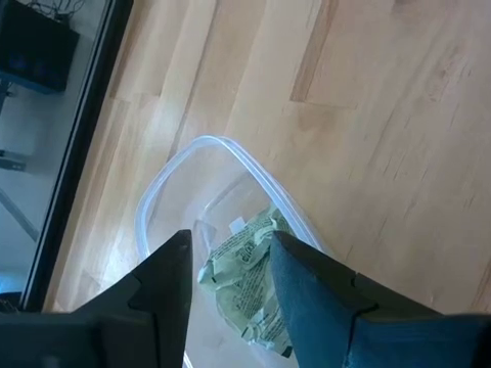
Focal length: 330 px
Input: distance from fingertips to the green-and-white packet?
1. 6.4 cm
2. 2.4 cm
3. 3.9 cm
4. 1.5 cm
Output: 1
